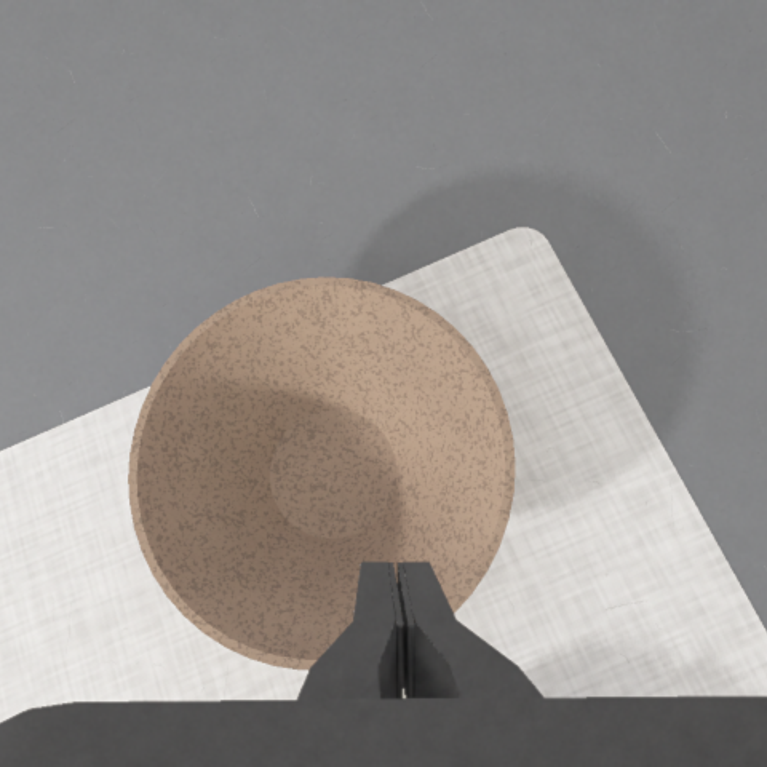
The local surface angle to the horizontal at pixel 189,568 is 49 degrees.
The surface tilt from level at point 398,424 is 44 degrees.
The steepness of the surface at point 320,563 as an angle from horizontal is 44 degrees.
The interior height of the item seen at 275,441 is 4.9 cm.
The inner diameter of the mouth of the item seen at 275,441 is 15.7 cm.
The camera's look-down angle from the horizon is 75 degrees.
